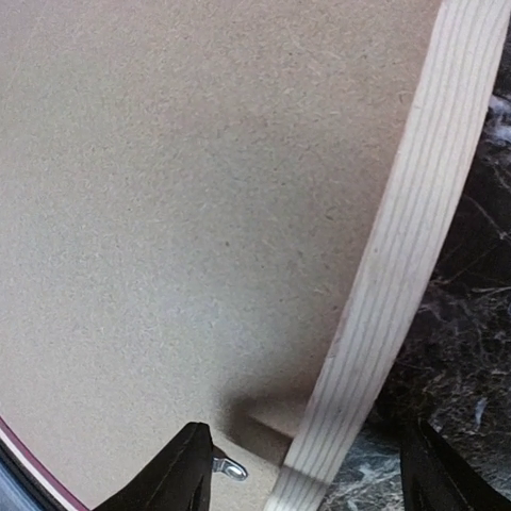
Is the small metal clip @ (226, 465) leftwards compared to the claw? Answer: Yes
